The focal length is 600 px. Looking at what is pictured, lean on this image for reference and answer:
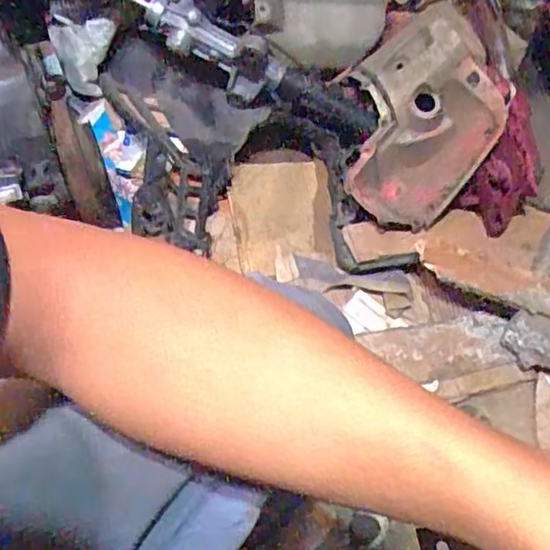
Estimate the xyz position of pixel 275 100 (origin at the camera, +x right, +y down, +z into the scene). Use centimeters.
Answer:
(0.1, -28.1, 95.3)

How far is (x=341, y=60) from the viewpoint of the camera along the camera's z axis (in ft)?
3.181

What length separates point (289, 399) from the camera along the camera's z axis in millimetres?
244

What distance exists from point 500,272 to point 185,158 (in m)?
0.490

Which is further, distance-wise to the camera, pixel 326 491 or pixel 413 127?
pixel 413 127

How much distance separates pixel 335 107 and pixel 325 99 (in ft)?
0.075

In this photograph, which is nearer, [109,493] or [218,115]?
[109,493]

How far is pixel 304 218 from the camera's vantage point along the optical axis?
0.929 metres

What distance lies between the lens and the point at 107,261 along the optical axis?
0.267 metres

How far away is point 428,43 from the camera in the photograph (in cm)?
88.8

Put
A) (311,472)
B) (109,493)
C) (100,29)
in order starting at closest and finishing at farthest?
(311,472) → (109,493) → (100,29)

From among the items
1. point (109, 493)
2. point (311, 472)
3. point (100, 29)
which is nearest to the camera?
point (311, 472)

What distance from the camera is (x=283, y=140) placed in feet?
3.239

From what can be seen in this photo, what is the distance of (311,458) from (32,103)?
0.567 meters

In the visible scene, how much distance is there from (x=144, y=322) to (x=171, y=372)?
0.025m

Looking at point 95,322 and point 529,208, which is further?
point 529,208

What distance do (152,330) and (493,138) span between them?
2.576 feet

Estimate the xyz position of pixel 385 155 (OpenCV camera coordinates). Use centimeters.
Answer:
(17.4, -18.8, 93.9)

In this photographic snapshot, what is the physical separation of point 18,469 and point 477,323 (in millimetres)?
681

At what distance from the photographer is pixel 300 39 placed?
0.924 meters

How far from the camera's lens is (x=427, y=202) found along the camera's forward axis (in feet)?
3.109

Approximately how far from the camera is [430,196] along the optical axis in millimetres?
945

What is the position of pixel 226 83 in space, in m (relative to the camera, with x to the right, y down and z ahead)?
(-0.074, -0.295, 0.915)
